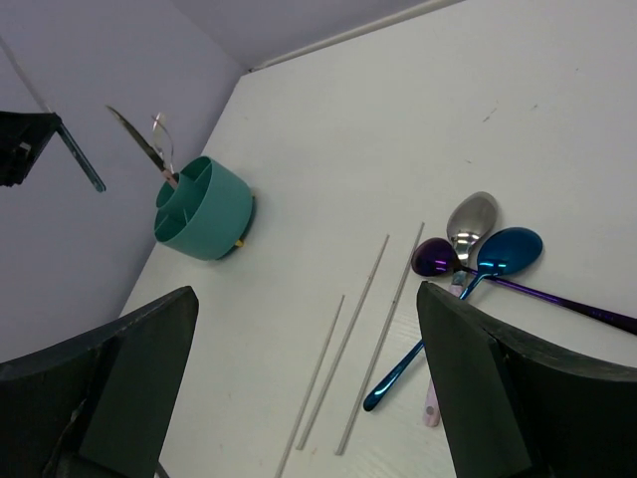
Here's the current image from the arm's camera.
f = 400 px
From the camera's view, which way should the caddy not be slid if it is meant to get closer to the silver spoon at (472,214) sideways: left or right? left
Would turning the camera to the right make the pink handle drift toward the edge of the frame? no
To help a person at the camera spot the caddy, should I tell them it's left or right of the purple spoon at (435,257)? left
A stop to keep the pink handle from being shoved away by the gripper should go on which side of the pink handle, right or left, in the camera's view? right
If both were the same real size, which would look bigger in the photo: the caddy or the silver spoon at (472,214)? the silver spoon
